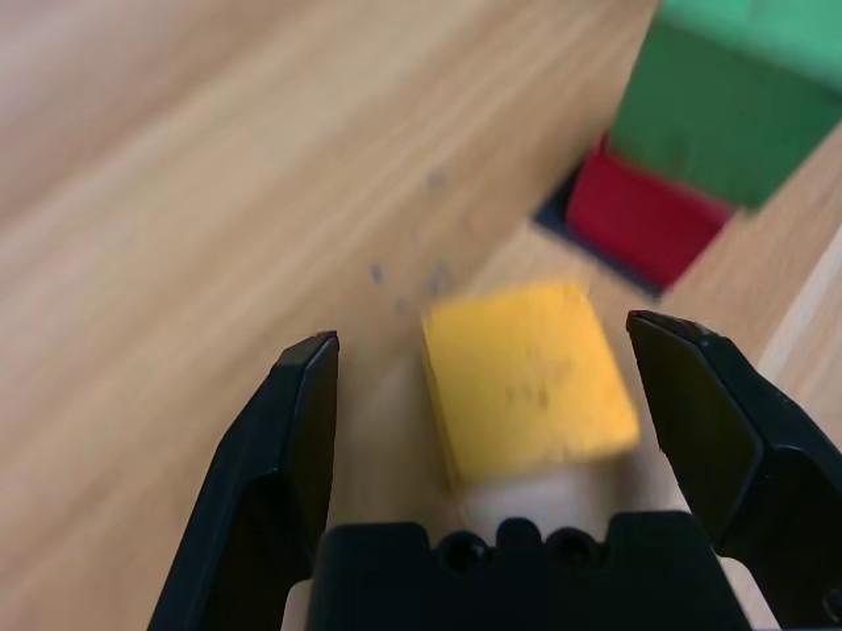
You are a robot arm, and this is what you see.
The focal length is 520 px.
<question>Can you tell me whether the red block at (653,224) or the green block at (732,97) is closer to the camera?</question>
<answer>The green block</answer>
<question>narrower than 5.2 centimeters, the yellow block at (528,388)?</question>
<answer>Yes</answer>
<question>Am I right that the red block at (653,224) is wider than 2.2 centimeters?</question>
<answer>Yes</answer>
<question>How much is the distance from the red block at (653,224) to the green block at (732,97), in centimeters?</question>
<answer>Approx. 4.4 centimeters</answer>
